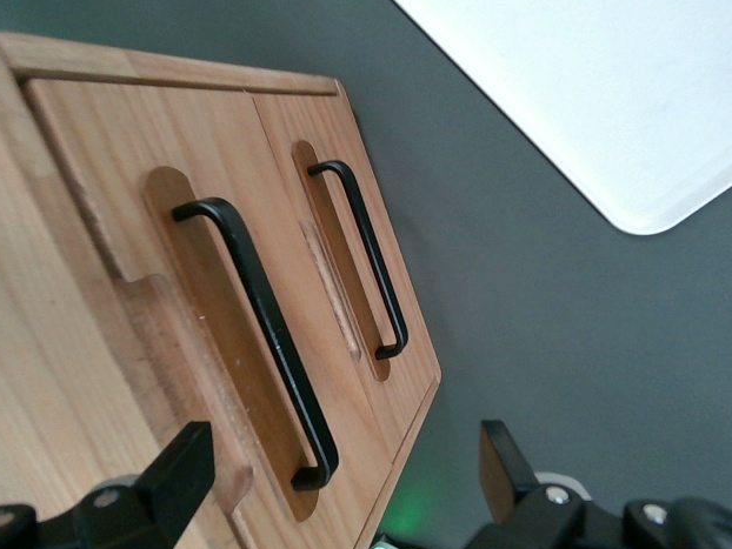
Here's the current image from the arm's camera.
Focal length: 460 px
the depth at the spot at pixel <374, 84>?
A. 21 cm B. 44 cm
B.
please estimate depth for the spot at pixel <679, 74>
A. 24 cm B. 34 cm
B.
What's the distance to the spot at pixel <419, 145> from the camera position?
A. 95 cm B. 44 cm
B.
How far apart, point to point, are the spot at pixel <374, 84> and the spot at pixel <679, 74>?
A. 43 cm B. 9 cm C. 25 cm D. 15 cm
C.
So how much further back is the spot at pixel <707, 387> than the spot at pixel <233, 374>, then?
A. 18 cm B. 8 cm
A.
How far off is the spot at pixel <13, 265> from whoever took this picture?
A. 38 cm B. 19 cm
B.
